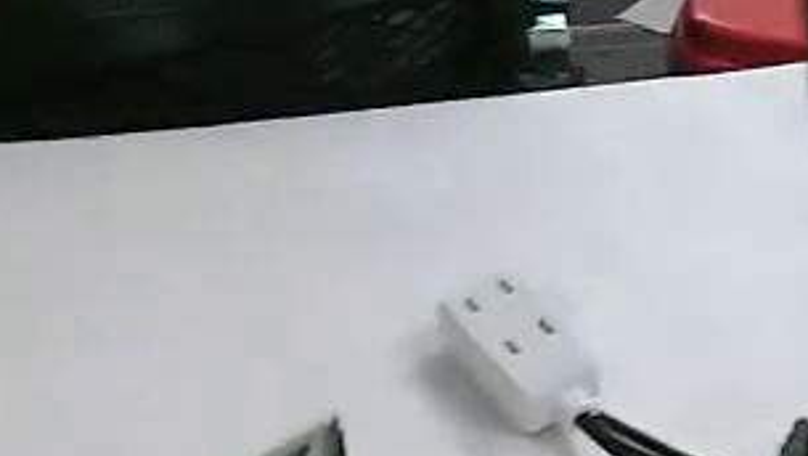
The counter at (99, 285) or the outlet socket, which one's closer? Answer: the outlet socket
Could a parallel gripper set to 6.4 centimetres close around the outlet socket? Answer: yes
